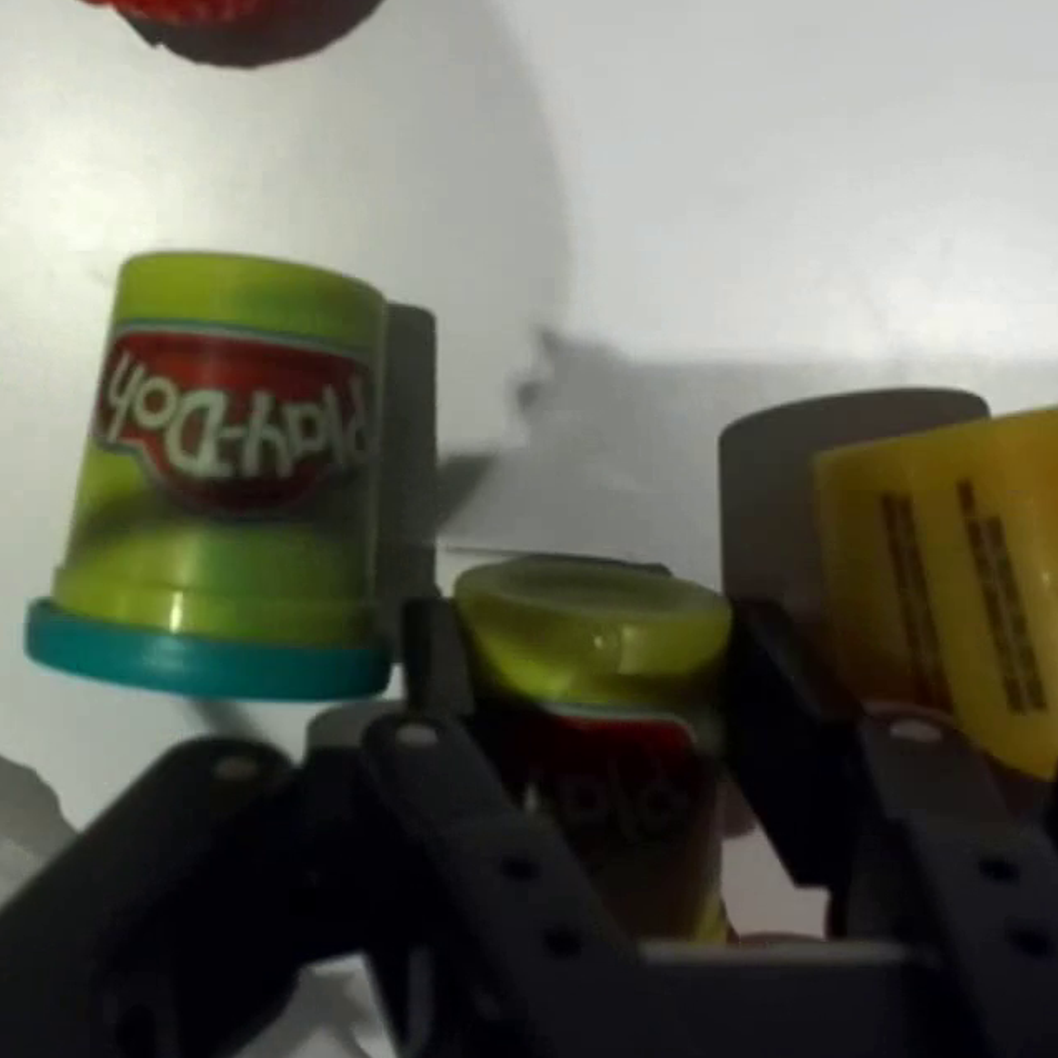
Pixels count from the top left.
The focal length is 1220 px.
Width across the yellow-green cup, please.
Around 1.5 inches.
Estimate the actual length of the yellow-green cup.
Around 2.2 inches.
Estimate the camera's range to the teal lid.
Around 5.9 inches.
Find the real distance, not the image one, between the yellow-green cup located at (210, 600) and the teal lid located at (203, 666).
Around 0.3 inches.
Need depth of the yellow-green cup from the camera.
Around 5.9 inches.
